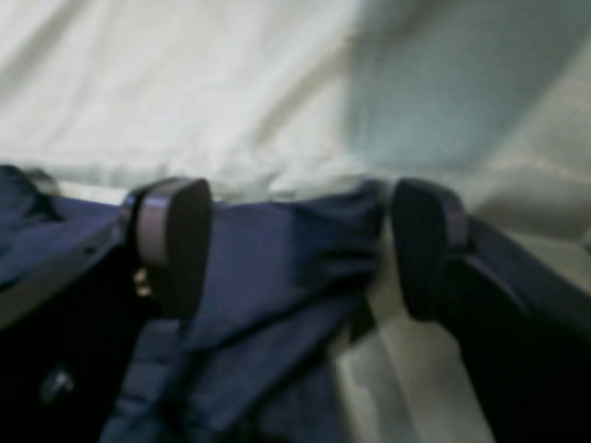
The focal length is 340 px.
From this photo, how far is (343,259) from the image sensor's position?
13.4 cm

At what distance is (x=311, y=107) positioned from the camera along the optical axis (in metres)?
0.181

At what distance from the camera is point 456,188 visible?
0.503 ft

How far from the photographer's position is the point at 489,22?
0.163m

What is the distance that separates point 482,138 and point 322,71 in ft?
0.290

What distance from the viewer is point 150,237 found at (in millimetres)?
77

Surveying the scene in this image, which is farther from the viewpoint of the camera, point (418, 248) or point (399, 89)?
point (399, 89)

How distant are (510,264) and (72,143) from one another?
263mm

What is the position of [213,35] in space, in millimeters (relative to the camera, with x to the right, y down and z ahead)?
(-51, -116, 210)

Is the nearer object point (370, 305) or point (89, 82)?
point (370, 305)

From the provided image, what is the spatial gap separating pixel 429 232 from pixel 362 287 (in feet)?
0.189

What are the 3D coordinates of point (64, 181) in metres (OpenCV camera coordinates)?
(-0.155, -0.027, 0.227)

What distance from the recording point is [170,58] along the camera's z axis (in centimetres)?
21.8

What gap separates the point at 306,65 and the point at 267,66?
0.024 m

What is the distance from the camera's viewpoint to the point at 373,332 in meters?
0.135

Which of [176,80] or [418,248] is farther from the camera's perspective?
[176,80]

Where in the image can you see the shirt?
(285,259)

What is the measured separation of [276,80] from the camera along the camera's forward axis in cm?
19.1
